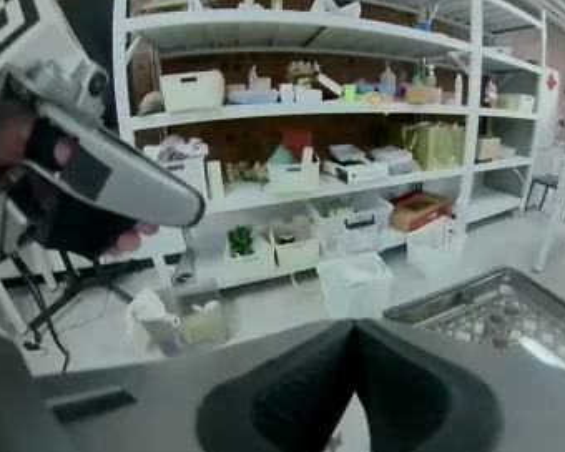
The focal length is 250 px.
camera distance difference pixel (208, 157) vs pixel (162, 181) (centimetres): 160
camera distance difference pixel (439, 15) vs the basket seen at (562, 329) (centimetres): 114
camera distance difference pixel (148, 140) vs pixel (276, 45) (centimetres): 21
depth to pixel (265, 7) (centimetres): 135
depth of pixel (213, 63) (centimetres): 148
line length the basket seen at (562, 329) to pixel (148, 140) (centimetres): 209
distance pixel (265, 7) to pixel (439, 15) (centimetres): 147
